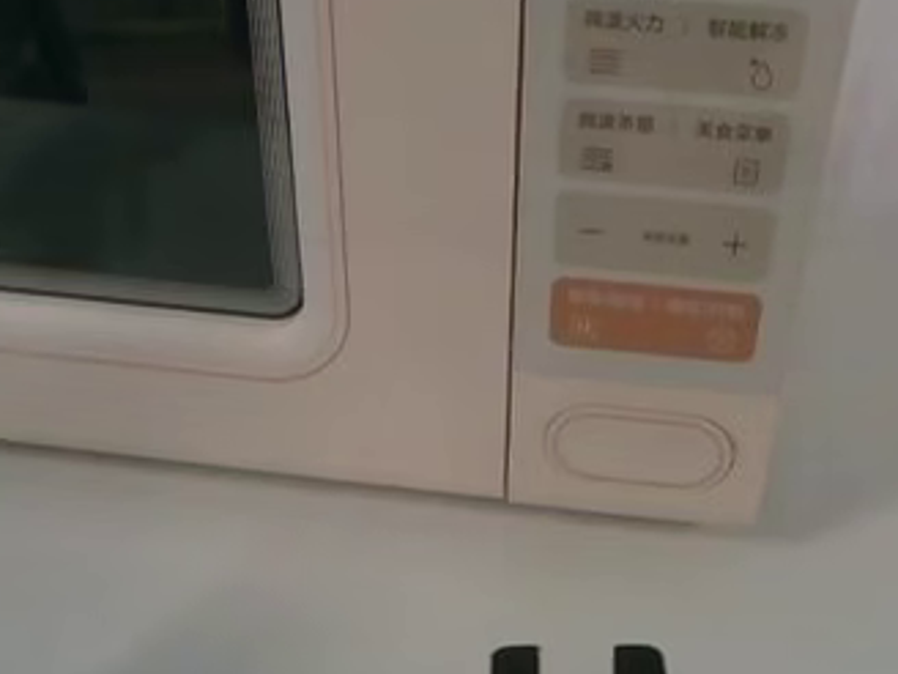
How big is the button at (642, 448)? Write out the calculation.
Real size ≈ 5.7 cm
Edge pixels: (548, 439), (736, 457)
Apparent size = √((736 − 548)² + (457 − 439)²) = 189 px
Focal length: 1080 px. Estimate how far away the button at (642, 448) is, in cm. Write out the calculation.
Depth = focal length × real size ÷ apparent size = 1080 × 5.7 ÷ 189 = 32.6 cm
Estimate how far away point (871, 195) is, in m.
0.647
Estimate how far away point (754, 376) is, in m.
0.311
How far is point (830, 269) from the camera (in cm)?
51.5
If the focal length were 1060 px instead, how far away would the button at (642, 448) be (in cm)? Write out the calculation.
Depth = focal length × real size ÷ apparent size = 1060 × 5.7 ÷ 189 = 32.0 cm
